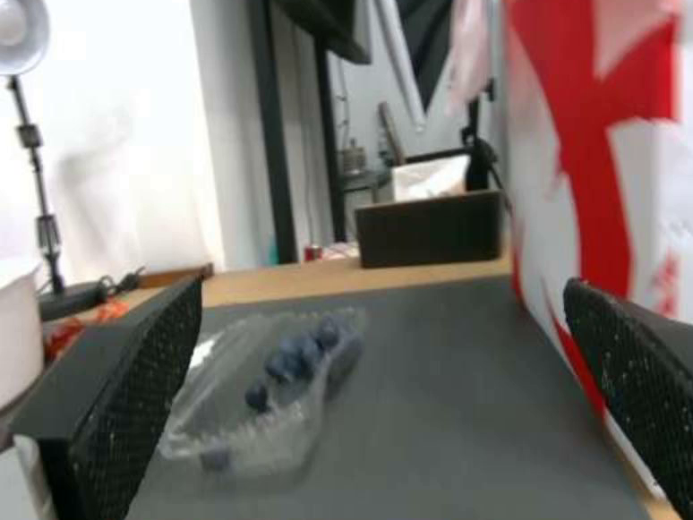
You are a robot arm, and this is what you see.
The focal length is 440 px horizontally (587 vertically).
**How far does the surface at (451, 208) lie from the point of view of this shot in millimetres?**
It's roughly 662mm from the lens.

**How far does the takeout container @ (272, 393) lie from the point of view of this shot in millimetres?**
It's roughly 364mm from the lens.

**How far does the surface at (300, 309) lie from the point of view of this shot in millimetres?**
It's roughly 580mm from the lens.

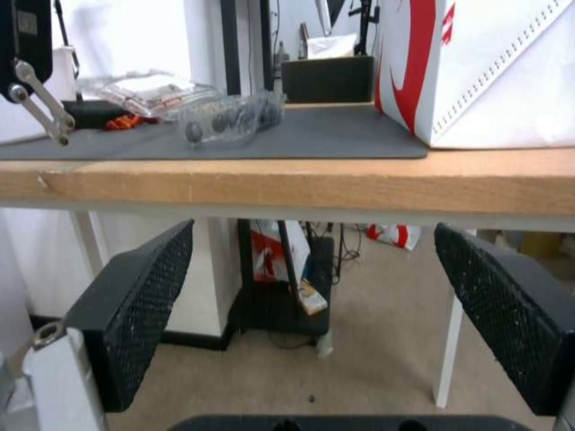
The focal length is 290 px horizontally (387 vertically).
**How far does the surface at (572, 158) lie from the point of view of this shot in millimetres?**
It's roughly 226mm from the lens.

**How far does the surface at (250, 231) lie from the point of view of this shot in millimetres?**
It's roughly 1212mm from the lens.

**How far does the surface at (550, 322) lie from the point of view of this shot in millimetres?**
It's roughly 68mm from the lens.

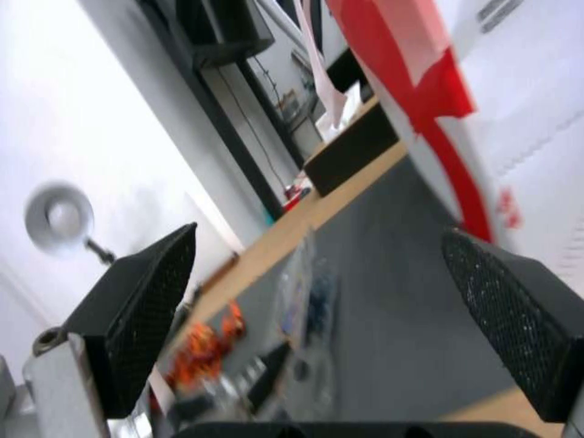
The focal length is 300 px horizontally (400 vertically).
**How far does the surface at (559, 411) lie from the point of view of this shot in millimetres?**
It's roughly 71mm from the lens.

**How far does the surface at (549, 349) lie from the point of view of this shot in millimetres?**
It's roughly 70mm from the lens.

**How far does the container @ (304, 303) lie from the point of view of this shot in millimetres?**
It's roughly 411mm from the lens.

